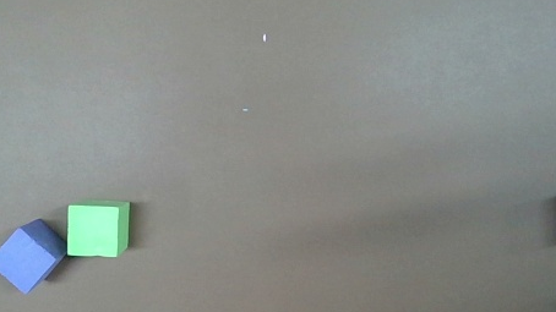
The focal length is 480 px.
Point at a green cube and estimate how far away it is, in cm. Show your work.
Position in the image: (97, 233)
Endpoints: (98, 201), (98, 255)
Span in the image = 255 − 201 = 54 px
True span ≈ 6.4 cm
Depth = focal length × true span / span in the image = 480 × 6.4 / 54 = 56.9 cm
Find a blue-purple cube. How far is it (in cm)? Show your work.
Position in the image: (34, 247)
Endpoints: (6, 278), (53, 231)
Span in the image = √((53 − 6)² + (278 − 231)²) = 66 px
True span ≈ 7.8 cm
Depth = focal length × true span / span in the image = 480 × 7.8 / 66 = 56.7 cm
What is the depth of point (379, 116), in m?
0.60
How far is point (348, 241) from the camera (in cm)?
62.6
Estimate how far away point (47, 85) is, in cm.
59.4
